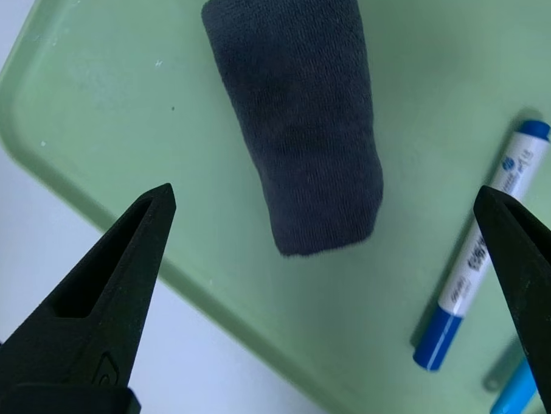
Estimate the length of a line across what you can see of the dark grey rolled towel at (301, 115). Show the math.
True span ~ 6.2 cm
Edges: (240, 131), (372, 99)
Span in pixels = sqrt((372 - 240)**2 + (131 - 99)**2) = 136 px
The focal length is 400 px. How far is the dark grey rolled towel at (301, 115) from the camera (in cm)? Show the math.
Distance = focal length * true span / span in pixels = 400 * 6.2 / 136 = 18.2 cm
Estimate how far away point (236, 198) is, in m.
0.233
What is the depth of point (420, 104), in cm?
20.5
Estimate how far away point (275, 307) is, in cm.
24.8
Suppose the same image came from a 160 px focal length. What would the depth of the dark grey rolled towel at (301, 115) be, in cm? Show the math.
Distance = focal length * true span / span in pixels = 160 * 6.2 / 136 = 7.3 cm
